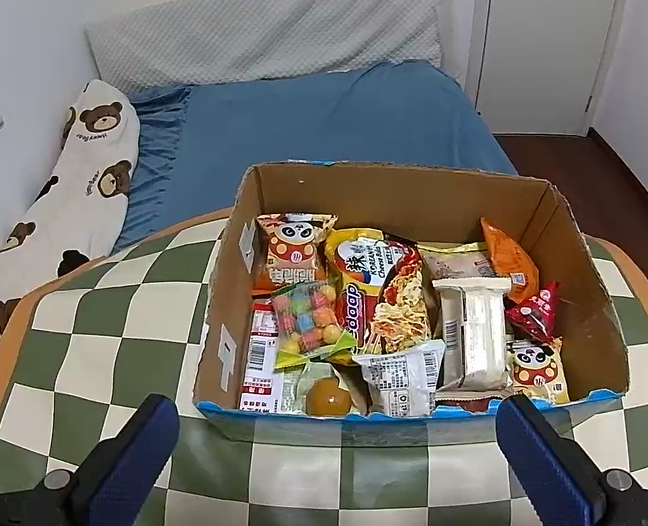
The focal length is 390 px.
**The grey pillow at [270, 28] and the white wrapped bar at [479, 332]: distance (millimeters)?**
1471 mm

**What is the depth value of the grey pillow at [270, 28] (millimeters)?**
1336 mm

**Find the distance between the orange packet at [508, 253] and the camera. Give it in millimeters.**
385 mm

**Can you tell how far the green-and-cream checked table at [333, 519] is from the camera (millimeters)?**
278 mm

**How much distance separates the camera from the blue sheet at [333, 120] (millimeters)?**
1217 mm

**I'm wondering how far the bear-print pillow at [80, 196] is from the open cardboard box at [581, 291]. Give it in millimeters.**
1210 mm

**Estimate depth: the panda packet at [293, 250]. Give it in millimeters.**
377 mm

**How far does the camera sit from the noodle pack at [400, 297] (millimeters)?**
361 mm

